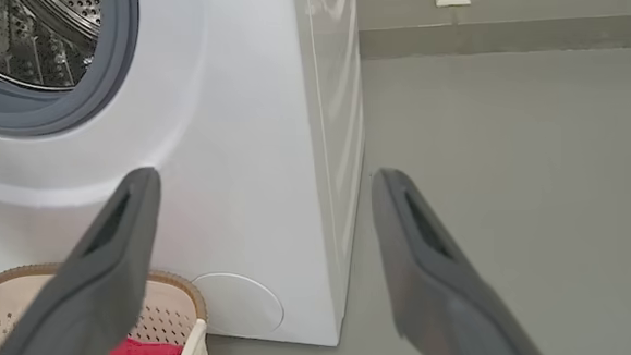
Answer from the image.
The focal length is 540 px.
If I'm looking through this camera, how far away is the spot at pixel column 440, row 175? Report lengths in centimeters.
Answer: 92.5 cm.
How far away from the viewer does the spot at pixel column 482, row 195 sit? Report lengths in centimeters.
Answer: 87.5 cm.
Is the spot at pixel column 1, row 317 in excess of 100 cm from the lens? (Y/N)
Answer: N.
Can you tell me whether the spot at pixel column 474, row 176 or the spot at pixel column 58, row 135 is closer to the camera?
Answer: The spot at pixel column 58, row 135.
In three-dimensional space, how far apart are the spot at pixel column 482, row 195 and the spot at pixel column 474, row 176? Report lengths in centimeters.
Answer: 4.8 cm.
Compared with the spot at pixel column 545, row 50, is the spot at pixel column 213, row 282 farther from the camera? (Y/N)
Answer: N.
